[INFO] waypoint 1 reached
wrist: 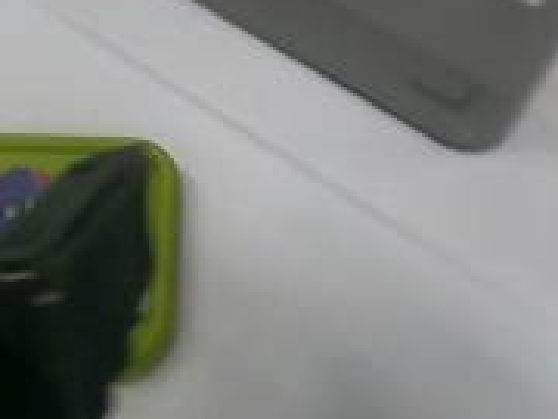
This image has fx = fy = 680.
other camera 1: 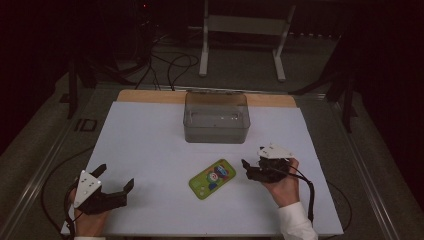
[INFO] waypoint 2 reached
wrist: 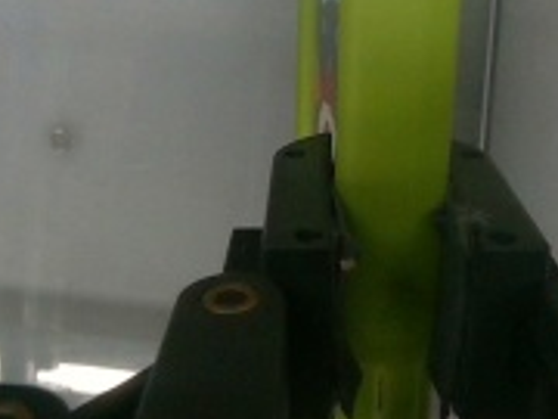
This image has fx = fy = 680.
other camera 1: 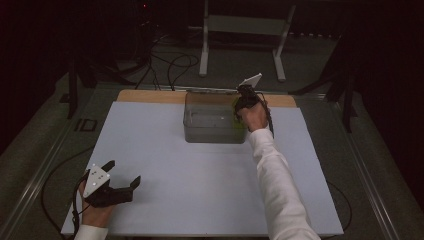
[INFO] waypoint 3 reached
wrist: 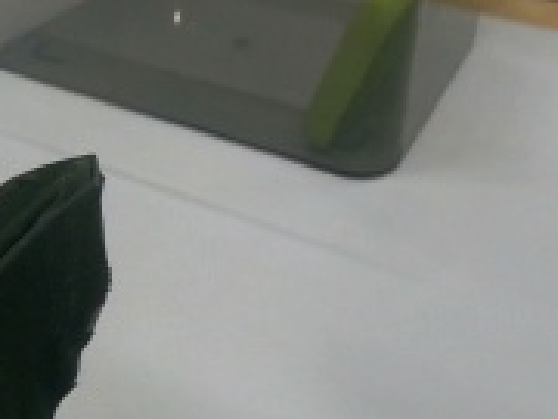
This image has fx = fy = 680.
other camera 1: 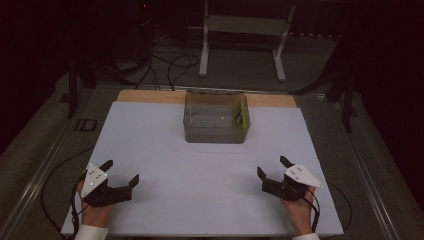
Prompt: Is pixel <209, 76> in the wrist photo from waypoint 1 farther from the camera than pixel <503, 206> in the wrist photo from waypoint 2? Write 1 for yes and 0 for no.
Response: 1

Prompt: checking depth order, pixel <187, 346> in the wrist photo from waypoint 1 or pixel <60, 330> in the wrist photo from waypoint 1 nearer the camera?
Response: pixel <60, 330> in the wrist photo from waypoint 1

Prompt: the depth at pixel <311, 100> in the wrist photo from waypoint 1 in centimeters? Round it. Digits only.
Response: 25

